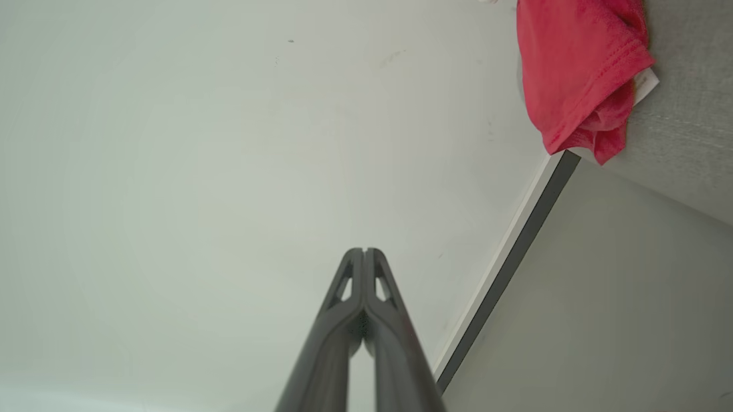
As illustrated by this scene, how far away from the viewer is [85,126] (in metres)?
0.581

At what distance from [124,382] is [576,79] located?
1153 millimetres

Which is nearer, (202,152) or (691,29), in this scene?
(691,29)

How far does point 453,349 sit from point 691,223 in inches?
22.57

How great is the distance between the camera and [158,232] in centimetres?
66.7

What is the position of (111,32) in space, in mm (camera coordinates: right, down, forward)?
(-409, -278, 530)

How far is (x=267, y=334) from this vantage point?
0.784m

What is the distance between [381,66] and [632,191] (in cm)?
47.5

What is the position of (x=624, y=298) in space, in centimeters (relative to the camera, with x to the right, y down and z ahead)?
(41.7, 14.8, 49.7)

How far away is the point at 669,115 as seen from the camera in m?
0.187

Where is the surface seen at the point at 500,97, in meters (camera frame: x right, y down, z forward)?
(0.242, -0.195, 0.602)

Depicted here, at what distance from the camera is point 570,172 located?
2.154 feet

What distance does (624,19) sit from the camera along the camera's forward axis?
188 mm

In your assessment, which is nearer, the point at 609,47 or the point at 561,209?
the point at 609,47

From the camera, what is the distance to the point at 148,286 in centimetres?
71.6

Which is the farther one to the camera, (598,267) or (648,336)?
(598,267)

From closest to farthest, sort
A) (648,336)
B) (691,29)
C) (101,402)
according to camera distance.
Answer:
(691,29), (648,336), (101,402)

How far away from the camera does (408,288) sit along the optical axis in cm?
75.0

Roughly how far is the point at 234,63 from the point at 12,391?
1.136 m

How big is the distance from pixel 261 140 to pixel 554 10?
0.505m

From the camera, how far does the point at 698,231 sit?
424 millimetres

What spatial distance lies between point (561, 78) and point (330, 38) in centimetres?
42.5

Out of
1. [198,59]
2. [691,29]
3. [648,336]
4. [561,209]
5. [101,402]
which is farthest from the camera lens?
[101,402]
